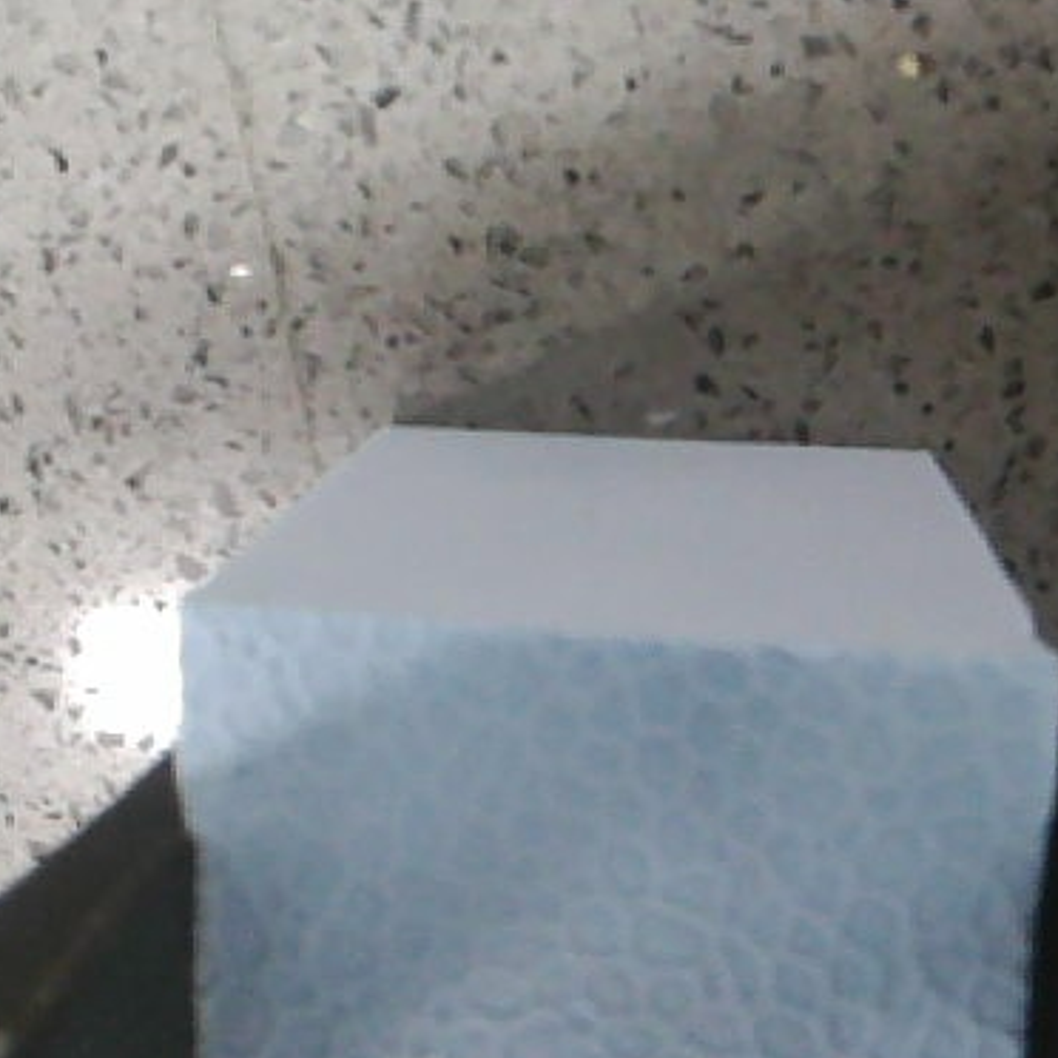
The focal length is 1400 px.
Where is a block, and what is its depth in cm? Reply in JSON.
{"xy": [621, 766], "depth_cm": 9.4}
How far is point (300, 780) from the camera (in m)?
0.096
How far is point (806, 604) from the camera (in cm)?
10.0
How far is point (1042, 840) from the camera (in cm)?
9.3
